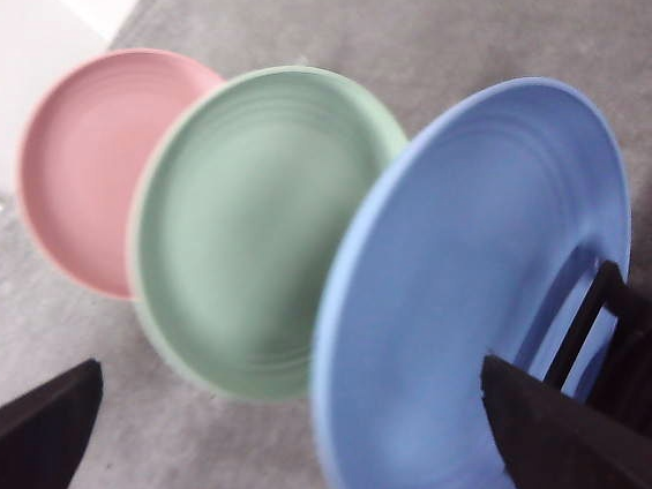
- Estimate the left/right move needed to align the gripper with the blue plate at pixel 479,299. In cm, please. Format: JSON Count right as positive.
- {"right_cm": 8.5}
- Is the TCP nearer the pink plate at pixel 98,164 or the green plate at pixel 260,227? Format: JSON
- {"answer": "green plate"}
- Is the blue plate at pixel 479,299 still farther away than 5cm along the line the tool tip is pointing? Format: JSON
- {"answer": true}
